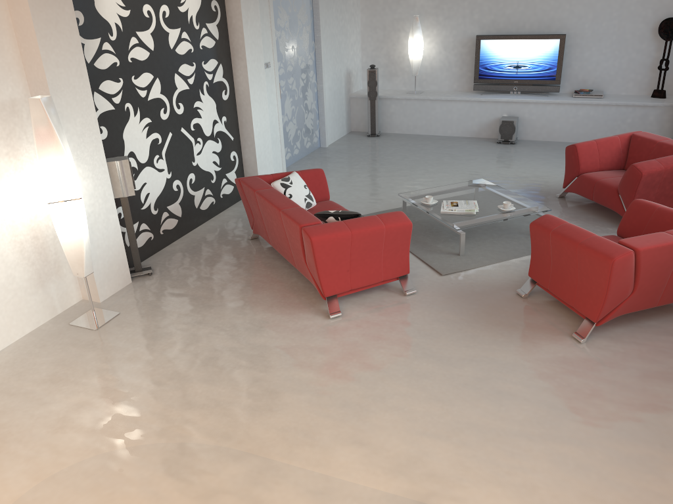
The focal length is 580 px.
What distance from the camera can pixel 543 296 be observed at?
188 inches

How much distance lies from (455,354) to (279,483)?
5.26 ft

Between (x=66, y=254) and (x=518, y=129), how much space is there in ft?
23.9

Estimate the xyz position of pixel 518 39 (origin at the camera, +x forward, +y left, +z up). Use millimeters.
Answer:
(9168, -2858, 3355)

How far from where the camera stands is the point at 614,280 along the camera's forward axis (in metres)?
3.90

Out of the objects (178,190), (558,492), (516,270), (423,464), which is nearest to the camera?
(558,492)

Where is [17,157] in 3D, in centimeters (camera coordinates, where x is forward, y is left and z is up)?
(431, 236, 70)

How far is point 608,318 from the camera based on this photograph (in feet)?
13.5

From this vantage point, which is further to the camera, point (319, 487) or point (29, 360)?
point (29, 360)

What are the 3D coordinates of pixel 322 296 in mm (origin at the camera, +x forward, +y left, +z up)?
(4661, 113, -360)

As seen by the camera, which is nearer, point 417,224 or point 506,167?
point 417,224

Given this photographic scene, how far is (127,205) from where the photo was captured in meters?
5.17

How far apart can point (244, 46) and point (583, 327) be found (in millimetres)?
4680

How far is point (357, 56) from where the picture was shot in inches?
405

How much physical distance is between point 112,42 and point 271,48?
2841 mm

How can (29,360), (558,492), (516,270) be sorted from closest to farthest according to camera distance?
1. (558,492)
2. (29,360)
3. (516,270)

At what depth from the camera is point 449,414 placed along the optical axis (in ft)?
11.6

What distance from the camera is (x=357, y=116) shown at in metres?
10.3

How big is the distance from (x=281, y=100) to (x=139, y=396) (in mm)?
5327

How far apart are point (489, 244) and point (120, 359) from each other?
3.53 metres

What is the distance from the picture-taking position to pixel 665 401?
3549 mm

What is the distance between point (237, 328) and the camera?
4.53 m
